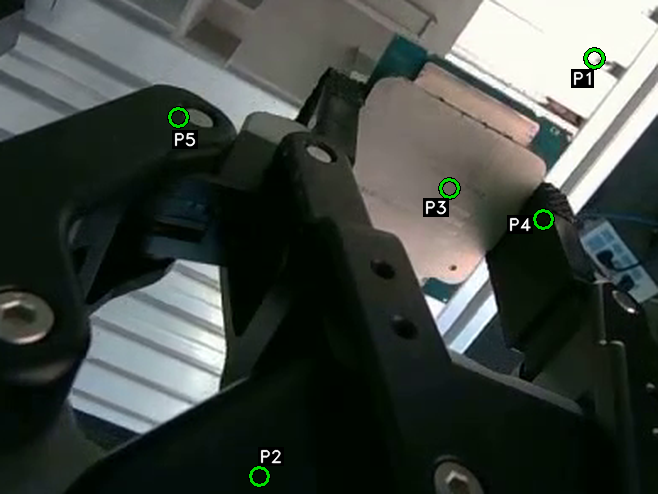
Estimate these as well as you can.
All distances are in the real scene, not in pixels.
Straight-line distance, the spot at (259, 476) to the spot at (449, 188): 0.092 metres.
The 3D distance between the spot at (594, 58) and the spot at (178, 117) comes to 0.355 metres.
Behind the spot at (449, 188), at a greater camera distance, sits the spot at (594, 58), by 0.246 metres.
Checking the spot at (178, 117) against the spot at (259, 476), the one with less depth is the spot at (259, 476).
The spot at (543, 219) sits 0.141 metres from the camera.
